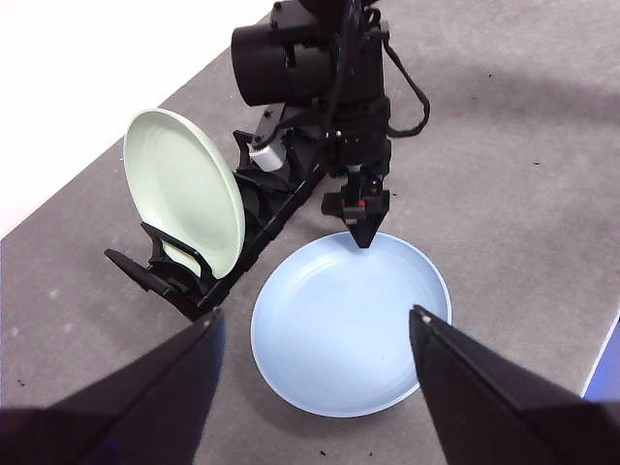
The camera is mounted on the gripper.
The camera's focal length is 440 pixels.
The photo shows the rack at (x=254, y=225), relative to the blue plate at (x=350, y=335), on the left.
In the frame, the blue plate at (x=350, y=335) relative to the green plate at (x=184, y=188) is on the right.
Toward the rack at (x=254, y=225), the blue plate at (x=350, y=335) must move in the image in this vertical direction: up.
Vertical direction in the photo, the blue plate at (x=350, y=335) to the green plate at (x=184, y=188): up.
